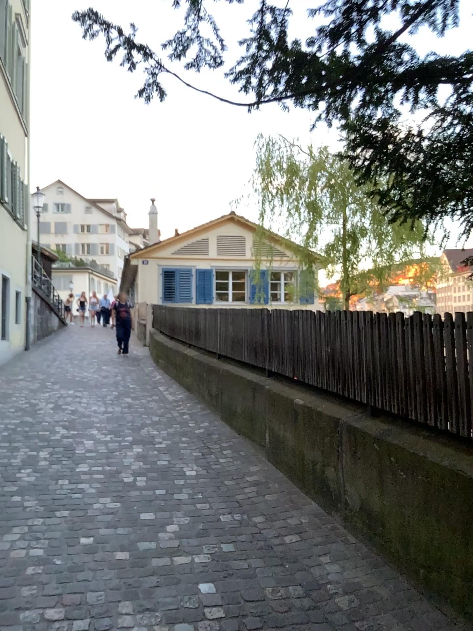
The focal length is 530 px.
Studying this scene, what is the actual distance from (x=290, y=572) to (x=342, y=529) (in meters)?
0.59

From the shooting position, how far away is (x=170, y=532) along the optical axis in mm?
3197

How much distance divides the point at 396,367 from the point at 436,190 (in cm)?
106

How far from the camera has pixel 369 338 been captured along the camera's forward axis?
3268 millimetres

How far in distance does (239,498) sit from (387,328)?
1657 mm

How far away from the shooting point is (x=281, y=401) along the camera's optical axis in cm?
448

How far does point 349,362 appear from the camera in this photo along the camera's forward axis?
11.5 ft

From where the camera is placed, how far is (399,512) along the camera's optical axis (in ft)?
9.03

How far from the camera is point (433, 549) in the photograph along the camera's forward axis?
2.47 metres

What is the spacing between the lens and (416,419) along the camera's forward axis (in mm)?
2809

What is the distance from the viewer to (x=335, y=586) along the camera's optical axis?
2.67 metres

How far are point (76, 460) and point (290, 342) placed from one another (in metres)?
2.05

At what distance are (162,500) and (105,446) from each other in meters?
1.36

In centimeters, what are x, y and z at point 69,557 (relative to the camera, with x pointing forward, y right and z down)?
(285, -90, 134)

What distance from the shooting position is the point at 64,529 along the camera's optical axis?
124 inches

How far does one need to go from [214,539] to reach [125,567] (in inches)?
22.5

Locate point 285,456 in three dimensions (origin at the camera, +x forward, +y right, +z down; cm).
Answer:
(429, 41, 120)

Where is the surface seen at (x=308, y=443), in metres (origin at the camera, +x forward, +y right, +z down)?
(3.88, 0.53, 0.99)
